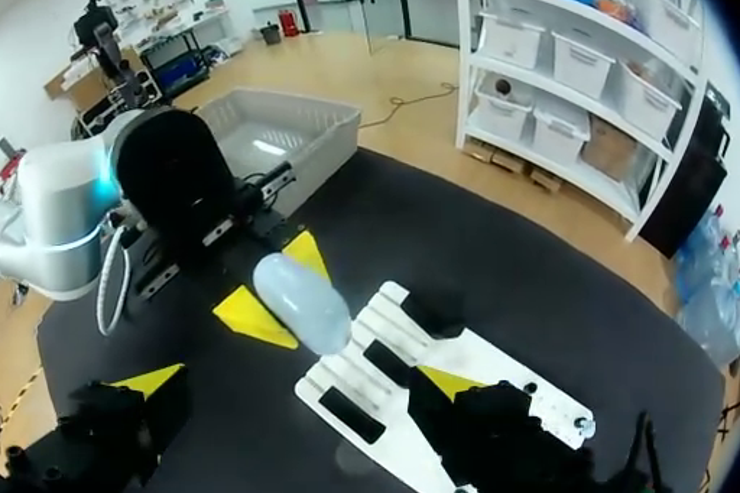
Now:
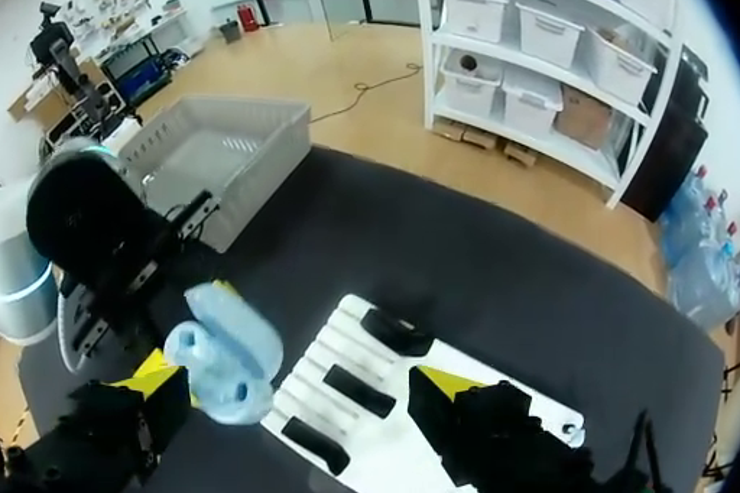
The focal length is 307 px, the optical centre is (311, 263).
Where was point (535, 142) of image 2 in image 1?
[561, 169]
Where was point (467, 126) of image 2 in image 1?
[497, 149]
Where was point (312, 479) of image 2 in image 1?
[340, 451]
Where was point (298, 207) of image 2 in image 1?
[344, 200]
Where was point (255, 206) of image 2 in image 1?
[303, 195]
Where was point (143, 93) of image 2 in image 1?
[180, 86]
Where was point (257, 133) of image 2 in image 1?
[306, 130]
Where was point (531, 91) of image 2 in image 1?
[560, 119]
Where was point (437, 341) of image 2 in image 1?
[467, 330]
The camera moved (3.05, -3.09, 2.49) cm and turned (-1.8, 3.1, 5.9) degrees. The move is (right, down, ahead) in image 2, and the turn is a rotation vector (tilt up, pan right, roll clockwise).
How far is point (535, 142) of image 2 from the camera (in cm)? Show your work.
Same point in image 1: (561, 169)
Lens distortion: too large to triangulate
Depth ≈ 108.0 cm
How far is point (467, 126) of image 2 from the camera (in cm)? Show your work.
Same point in image 1: (497, 149)
Lens distortion: too large to triangulate
Depth ≈ 135.9 cm
